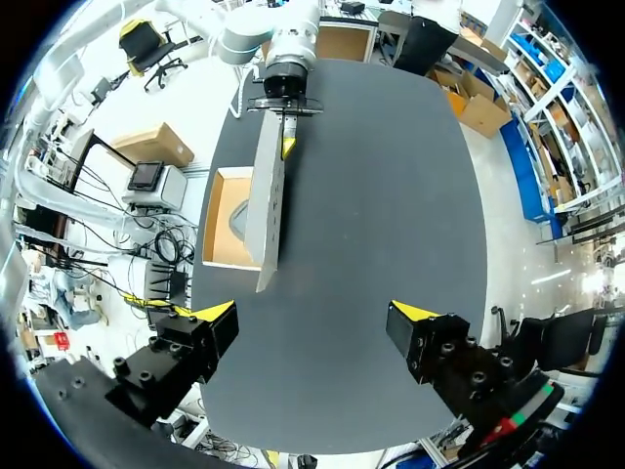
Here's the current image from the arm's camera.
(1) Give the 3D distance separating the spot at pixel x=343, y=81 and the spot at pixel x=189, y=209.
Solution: Roughly 109.2 cm in a straight line.
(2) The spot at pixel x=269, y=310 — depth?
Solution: I'd say 37.1 cm.
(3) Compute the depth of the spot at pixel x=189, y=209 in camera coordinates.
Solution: Around 109.6 cm.
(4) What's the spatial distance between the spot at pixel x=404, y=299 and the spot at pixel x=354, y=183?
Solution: 26.4 cm
